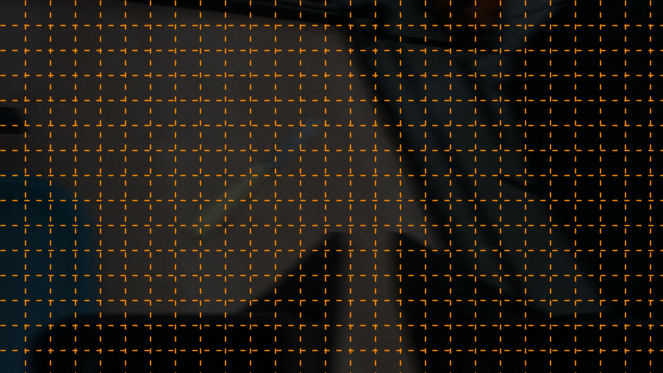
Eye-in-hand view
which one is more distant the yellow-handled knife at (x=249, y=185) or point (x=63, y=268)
the yellow-handled knife at (x=249, y=185)
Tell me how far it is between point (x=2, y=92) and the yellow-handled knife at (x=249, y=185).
~0.238 m
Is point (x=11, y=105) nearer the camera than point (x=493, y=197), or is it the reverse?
point (x=11, y=105)
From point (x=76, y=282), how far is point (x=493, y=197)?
~1.921 m
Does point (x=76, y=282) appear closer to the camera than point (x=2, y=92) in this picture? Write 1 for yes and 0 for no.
1
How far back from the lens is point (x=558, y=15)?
~2.172 m
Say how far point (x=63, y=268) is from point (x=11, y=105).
~0.167 m
